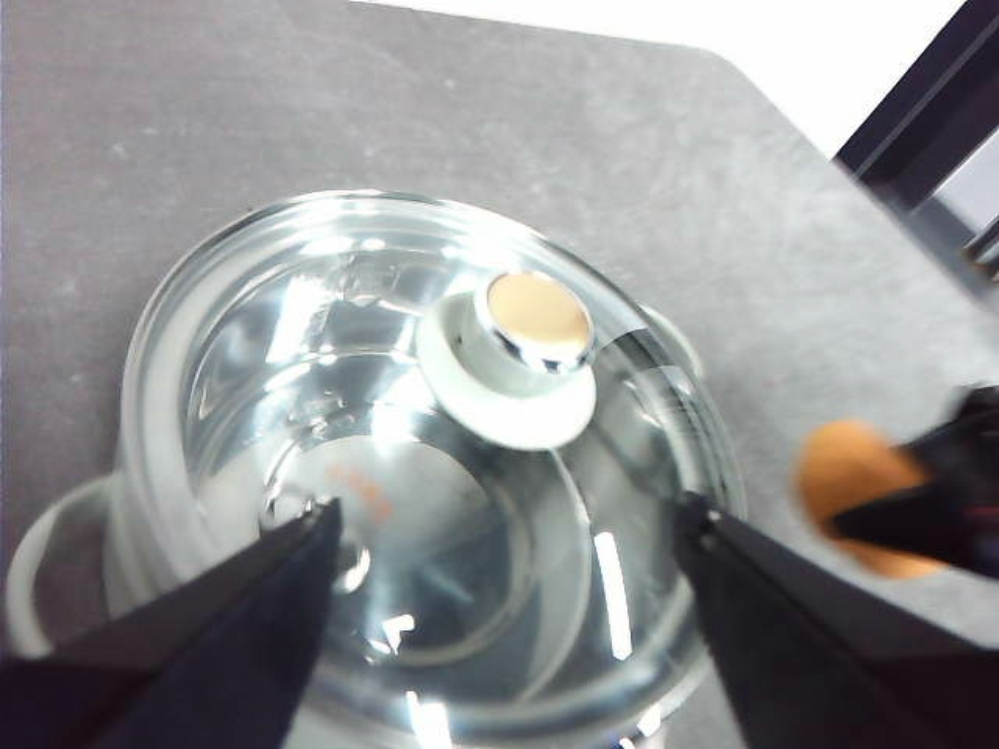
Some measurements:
> How far forward along the approach axis does the lid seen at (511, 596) sit relative to the gripper's fingertips? Measure in m. Number only.
0.186
> need to line up on the lid, how much each way
Measure in m. Number only. Count right and down as positive.
(+0.000, +0.162)
